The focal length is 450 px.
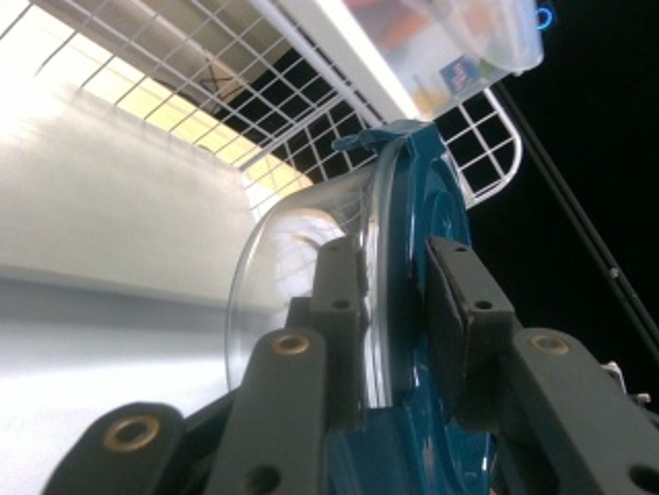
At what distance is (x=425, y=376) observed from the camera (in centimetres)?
9.9

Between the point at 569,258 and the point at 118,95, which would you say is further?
the point at 569,258

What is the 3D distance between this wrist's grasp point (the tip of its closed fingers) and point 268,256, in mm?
61

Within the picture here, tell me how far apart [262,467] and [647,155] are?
1283 millimetres

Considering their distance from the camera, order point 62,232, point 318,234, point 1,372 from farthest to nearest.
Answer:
point 62,232, point 1,372, point 318,234

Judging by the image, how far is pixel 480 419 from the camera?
0.079 meters

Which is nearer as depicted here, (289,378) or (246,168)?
(289,378)

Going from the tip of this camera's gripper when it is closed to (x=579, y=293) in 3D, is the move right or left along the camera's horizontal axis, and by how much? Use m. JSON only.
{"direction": "right", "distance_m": 0.603}

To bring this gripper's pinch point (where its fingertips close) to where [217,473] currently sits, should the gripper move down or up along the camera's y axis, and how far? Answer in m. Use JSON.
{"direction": "down", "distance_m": 0.017}

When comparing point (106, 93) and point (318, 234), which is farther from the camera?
point (106, 93)

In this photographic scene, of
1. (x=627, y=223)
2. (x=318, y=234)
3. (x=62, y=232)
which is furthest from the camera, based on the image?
(x=627, y=223)

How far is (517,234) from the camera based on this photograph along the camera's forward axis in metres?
1.167

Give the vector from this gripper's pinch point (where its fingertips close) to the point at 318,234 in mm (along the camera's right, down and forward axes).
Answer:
(-18, -12, 35)

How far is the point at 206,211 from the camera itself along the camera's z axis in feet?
1.212

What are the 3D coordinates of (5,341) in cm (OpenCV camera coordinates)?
(-14.8, 4.3, 21.0)

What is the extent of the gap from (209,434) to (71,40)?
0.350 m

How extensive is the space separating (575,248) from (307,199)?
3.667 feet

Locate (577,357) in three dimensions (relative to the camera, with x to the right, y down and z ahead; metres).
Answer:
(0.038, 0.017, 0.067)

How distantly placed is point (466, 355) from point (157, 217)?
282mm

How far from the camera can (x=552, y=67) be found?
118.7 cm

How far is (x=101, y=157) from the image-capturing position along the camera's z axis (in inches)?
11.75

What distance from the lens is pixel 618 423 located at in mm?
53

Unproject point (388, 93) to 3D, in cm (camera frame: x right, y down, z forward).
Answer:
(2.6, -6.8, 19.8)

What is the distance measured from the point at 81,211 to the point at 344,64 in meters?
0.182

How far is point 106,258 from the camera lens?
263mm

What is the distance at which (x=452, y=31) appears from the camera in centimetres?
18.2
